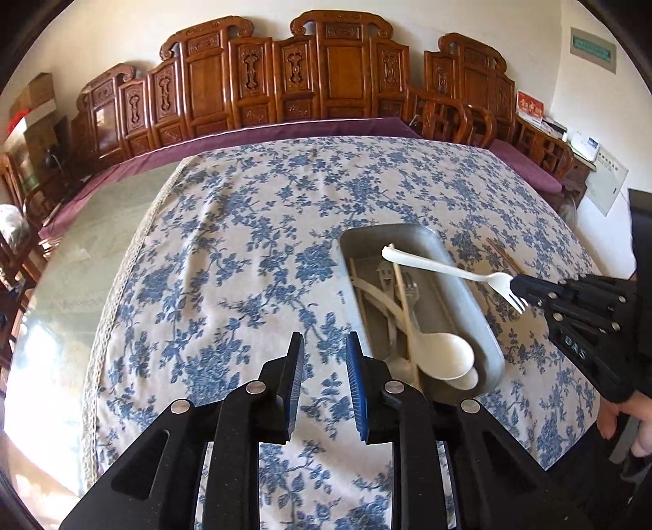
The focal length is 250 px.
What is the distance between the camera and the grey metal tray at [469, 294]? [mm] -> 225
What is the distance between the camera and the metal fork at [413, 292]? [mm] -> 268
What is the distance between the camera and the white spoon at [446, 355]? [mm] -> 210
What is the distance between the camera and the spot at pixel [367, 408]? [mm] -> 70
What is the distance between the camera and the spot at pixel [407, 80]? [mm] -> 970
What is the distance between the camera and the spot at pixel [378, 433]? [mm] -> 62
